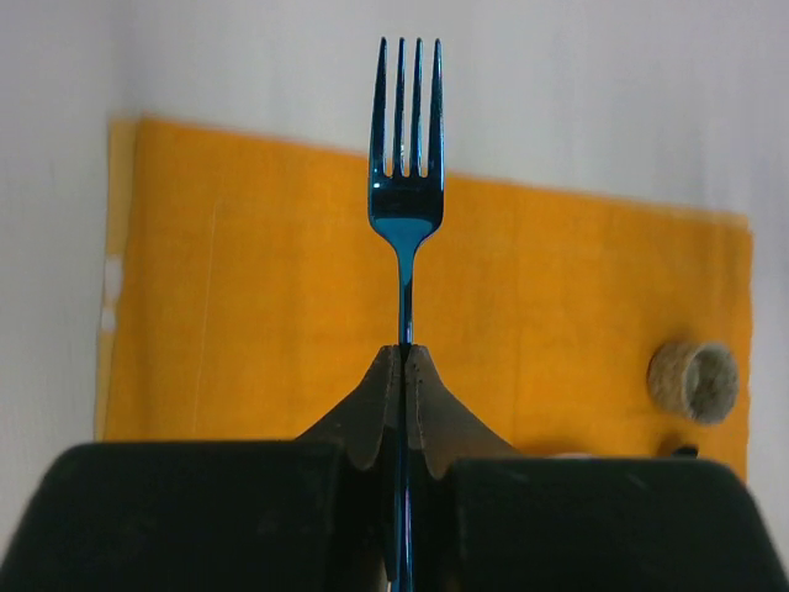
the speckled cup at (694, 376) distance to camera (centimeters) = 44.5
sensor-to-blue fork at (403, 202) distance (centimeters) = 14.1
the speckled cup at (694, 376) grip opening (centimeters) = 8.2
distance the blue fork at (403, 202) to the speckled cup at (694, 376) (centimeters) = 42.1
